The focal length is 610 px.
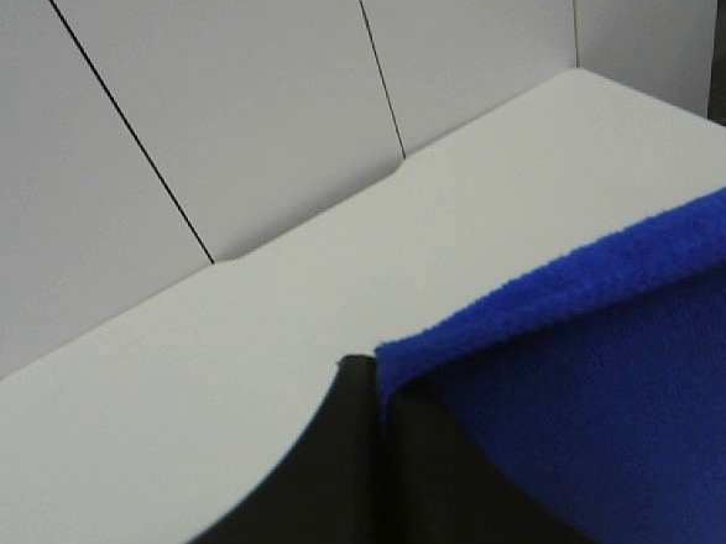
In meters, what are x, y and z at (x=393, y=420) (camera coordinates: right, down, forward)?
(0.005, 0.022, 0.094)

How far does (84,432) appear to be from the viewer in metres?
0.881

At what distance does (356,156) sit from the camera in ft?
3.540

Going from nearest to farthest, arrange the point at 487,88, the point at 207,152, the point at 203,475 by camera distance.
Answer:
the point at 203,475 < the point at 207,152 < the point at 487,88

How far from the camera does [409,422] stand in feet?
0.299

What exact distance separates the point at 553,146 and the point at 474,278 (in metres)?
0.327

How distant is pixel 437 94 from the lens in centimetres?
108.5

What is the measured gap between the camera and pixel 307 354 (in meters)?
0.866

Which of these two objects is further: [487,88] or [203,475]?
[487,88]

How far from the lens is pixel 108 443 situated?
2.806 feet

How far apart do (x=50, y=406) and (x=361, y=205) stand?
1.894ft

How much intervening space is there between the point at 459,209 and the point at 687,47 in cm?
75.9

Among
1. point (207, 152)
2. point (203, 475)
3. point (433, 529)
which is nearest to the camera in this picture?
point (433, 529)

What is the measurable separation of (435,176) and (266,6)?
1.333 feet

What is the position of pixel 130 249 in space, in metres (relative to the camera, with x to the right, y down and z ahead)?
(-0.362, -0.036, 0.961)

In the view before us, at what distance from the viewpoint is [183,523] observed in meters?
0.738

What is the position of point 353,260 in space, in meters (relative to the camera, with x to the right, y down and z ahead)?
(-0.016, -0.019, 0.980)

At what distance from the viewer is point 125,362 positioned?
960 mm

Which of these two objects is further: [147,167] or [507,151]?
[507,151]

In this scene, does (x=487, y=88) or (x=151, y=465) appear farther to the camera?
(x=487, y=88)

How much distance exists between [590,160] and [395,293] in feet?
1.313

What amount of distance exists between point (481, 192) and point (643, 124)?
29.8 cm

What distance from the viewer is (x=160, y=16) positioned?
0.786m
